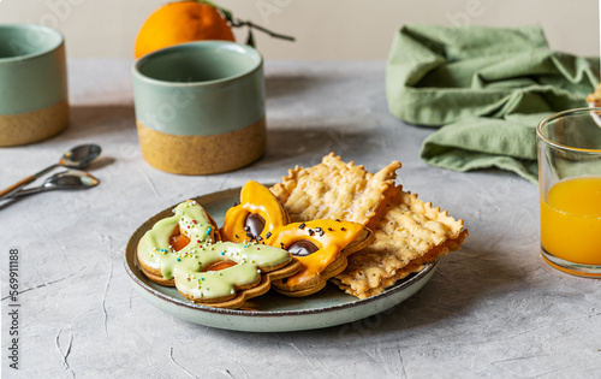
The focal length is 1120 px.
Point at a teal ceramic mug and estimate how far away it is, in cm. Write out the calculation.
Pixel: (201, 107)
Edges: (144, 157), (260, 54)
Size in the image = √((260 - 144)² + (157 - 54)²) = 155 px
Physical size ≈ 12.0 cm
Depth = focal length × physical size / size in the image = 1120 × 12.0 / 155 = 86.7 cm
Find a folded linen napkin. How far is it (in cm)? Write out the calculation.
Pixel: (482, 93)
Edges: (386, 86), (583, 98)
Size in the image = √((583 - 386)² + (98 - 86)²) = 197 px
Physical size ≈ 16.7 cm
Depth = focal length × physical size / size in the image = 1120 × 16.7 / 197 = 94.9 cm
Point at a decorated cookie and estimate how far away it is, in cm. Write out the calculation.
Pixel: (209, 260)
Edges: (140, 241), (295, 272)
Size in the image = √((295 - 140)² + (272 - 241)²) = 158 px
Physical size ≈ 9.6 cm
Depth = focal length × physical size / size in the image = 1120 × 9.6 / 158 = 68.1 cm
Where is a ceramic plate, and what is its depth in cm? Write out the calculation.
Pixel: (272, 301)
Edges: (125, 267), (416, 291)
Size in the image = √((416 - 125)² + (291 - 267)²) = 292 px
Physical size ≈ 17.4 cm
Depth = focal length × physical size / size in the image = 1120 × 17.4 / 292 = 66.7 cm
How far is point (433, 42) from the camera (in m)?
1.019
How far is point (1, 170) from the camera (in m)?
0.897
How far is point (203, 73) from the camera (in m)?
0.923
